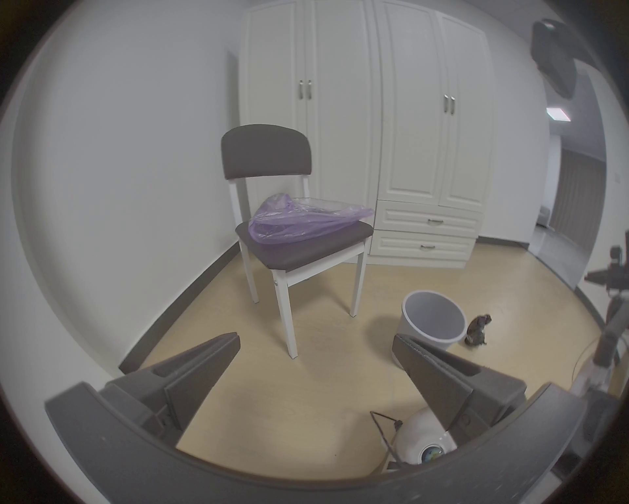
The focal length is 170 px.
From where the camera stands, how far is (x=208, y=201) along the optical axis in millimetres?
940

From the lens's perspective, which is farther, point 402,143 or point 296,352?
point 402,143

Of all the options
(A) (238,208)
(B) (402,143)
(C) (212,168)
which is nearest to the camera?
(A) (238,208)

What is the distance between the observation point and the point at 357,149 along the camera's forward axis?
0.81m

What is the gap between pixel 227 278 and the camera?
3.343 feet

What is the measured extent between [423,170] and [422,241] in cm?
45.2

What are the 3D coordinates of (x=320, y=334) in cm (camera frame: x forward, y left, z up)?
(67.5, -2.8, -34.6)

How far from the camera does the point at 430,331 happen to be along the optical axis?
1.833 feet

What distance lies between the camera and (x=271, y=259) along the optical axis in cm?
37.1

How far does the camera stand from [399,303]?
2.679ft

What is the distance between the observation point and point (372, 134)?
75.5 centimetres

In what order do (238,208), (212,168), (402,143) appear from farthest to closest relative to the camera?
(212,168)
(402,143)
(238,208)

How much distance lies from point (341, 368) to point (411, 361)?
0.59 metres

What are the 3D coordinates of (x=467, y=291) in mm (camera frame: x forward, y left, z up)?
(830, -978, -245)

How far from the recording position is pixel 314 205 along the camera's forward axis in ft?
2.10

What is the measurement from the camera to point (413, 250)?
103.9cm

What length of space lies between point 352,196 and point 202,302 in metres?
1.04

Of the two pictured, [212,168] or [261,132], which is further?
[212,168]

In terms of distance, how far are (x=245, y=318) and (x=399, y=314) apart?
29.31 inches

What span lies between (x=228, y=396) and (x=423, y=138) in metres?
1.45

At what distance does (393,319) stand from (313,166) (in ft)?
2.93

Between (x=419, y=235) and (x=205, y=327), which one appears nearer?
(x=205, y=327)

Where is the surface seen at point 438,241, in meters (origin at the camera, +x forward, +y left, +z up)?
(0.973, -0.834, 0.077)
